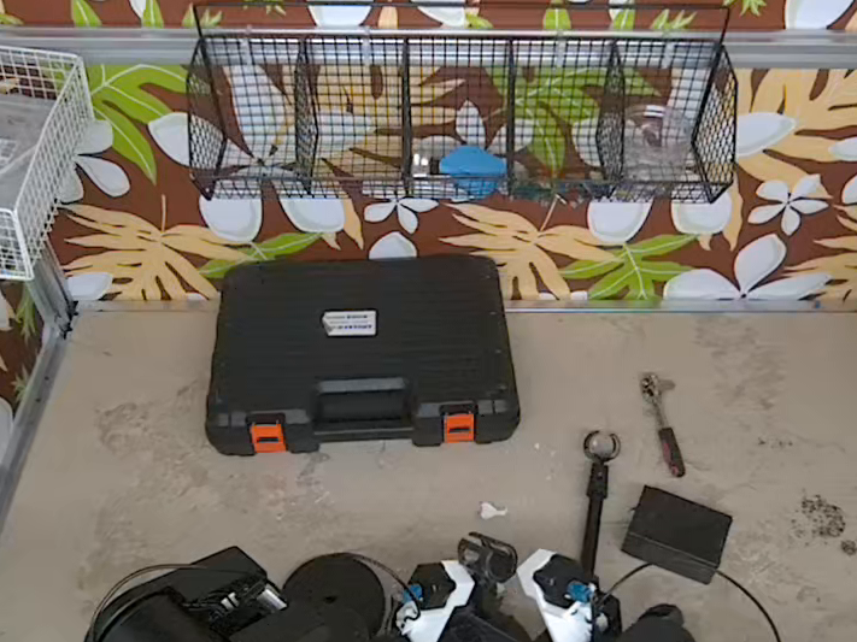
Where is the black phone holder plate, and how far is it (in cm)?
(681, 536), 96.0 cm
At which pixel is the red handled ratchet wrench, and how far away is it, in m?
(651, 384), 1.120 m
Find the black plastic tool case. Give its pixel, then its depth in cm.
(305, 351), 108.7 cm
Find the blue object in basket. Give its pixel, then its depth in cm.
(476, 171), 96.5 cm
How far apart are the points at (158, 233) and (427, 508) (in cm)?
52.3
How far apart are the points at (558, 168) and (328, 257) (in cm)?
33.3
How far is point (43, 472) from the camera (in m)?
1.070
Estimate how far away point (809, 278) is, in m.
1.244
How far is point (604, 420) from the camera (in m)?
1.107
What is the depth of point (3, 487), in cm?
110.4
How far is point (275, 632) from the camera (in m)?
0.558
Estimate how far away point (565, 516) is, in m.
1.019
